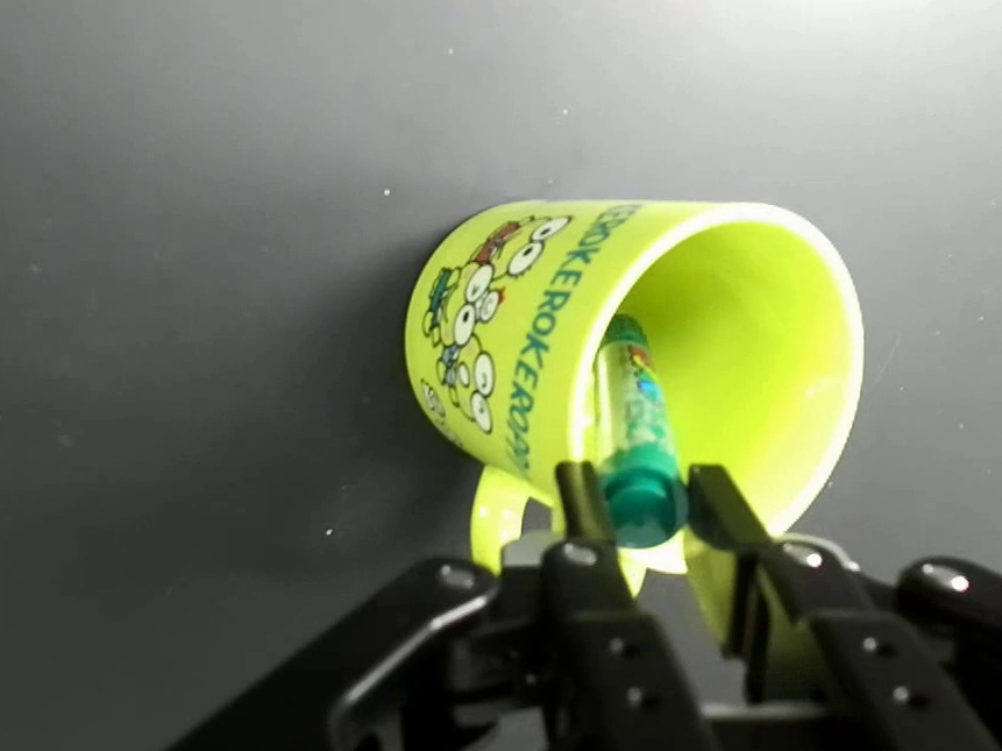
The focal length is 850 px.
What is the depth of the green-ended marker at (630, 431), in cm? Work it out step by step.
Real size ≈ 1.5 cm
Edges: (597, 439), (669, 422)
Size in the image = √((669 - 597)² + (439 - 422)²) = 74 px
Distance = focal length · real size / size in the image = 850 · 1.5 / 74 = 17.2 cm
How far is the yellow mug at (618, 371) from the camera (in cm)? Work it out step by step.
Real size ≈ 11.3 cm
Edges: (416, 398), (862, 339)
Size in the image = √((862 - 416)² + (398 - 339)²) = 450 px
Distance = focal length · real size / size in the image = 850 · 11.3 / 450 = 21.3 cm
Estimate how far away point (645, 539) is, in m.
0.160
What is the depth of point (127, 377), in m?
0.217
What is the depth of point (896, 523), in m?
0.381
